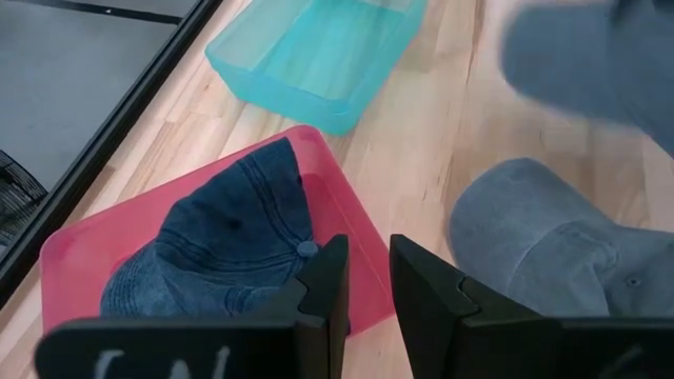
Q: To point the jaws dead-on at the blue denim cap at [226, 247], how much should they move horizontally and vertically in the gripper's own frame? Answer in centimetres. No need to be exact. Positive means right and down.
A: -10, 7
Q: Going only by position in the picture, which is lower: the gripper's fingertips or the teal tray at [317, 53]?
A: The gripper's fingertips
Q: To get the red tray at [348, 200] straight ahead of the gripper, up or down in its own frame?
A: down
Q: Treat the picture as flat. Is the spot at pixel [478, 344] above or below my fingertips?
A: Below
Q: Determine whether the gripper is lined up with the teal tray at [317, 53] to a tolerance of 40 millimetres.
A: No
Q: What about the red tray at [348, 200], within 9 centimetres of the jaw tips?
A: No
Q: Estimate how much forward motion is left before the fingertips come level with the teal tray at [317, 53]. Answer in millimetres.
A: 397
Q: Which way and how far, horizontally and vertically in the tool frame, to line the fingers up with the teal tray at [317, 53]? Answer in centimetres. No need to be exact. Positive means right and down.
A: -4, -8
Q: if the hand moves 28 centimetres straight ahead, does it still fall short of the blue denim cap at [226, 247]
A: No
